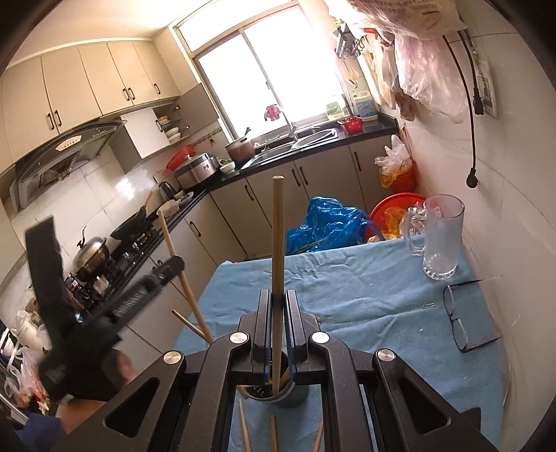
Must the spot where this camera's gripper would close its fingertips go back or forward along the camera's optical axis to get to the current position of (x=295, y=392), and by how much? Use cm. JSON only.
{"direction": "forward", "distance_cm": 11.5}

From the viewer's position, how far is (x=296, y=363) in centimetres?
7.0

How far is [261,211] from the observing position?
1.60 m

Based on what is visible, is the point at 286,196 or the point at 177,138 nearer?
the point at 286,196

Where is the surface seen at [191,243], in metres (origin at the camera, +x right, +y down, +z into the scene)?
(-0.553, 0.020, 1.359)

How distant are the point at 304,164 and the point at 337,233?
2.517 ft

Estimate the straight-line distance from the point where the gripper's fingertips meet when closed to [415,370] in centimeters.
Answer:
28.8

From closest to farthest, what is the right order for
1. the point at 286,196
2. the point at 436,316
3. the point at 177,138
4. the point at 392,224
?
the point at 436,316
the point at 392,224
the point at 286,196
the point at 177,138

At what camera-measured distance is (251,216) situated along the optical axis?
1.66 m

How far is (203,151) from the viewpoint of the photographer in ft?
6.27

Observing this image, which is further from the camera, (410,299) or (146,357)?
(146,357)

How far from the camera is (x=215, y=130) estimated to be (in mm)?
1776

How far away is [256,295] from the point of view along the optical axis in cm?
51.7

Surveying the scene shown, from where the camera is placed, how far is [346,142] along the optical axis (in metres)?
1.13

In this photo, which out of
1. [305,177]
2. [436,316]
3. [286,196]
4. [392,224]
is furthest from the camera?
[286,196]

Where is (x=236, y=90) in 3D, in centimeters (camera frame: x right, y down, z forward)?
(-34.2, -136.7, 158.9)

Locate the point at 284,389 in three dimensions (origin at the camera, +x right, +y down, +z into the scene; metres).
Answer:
(0.013, 0.187, 0.221)

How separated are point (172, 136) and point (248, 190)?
0.99 m

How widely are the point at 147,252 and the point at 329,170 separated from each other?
1197 millimetres

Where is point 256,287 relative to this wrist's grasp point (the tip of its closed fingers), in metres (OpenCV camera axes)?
(-0.045, 0.084, 0.412)

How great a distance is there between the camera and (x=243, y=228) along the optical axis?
1.76 meters

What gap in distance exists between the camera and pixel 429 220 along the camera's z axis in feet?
0.96

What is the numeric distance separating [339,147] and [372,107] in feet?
1.77

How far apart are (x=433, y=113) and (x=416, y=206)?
1.216 feet

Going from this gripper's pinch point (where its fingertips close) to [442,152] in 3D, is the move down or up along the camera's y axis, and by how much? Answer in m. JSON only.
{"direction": "up", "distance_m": 0.339}

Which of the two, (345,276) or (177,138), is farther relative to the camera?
(177,138)

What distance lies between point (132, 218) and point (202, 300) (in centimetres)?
94.1
